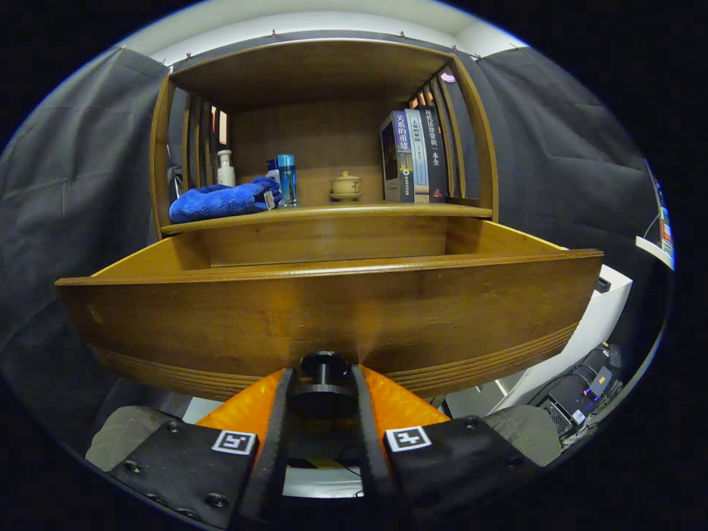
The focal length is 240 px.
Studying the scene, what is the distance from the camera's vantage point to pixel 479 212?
1.116 feet

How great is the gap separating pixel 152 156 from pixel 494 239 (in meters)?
0.563

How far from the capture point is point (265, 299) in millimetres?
127

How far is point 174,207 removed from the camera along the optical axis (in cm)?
32.5

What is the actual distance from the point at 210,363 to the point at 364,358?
11.5cm

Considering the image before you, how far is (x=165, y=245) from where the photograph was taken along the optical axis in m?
0.293

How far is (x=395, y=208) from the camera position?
1.099 ft

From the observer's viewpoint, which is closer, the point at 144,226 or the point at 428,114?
the point at 428,114

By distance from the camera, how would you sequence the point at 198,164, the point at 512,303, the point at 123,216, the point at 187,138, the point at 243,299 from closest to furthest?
the point at 243,299
the point at 512,303
the point at 187,138
the point at 198,164
the point at 123,216

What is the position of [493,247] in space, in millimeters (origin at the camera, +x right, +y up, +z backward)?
(197, 31, -300)

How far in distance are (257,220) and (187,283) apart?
22.7 centimetres

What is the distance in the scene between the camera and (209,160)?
466 mm

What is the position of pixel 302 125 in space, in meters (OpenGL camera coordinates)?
(-0.139, 0.492, -0.604)

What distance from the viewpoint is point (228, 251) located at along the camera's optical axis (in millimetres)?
418

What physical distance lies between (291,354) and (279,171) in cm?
53.6

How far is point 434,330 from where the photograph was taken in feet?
0.486
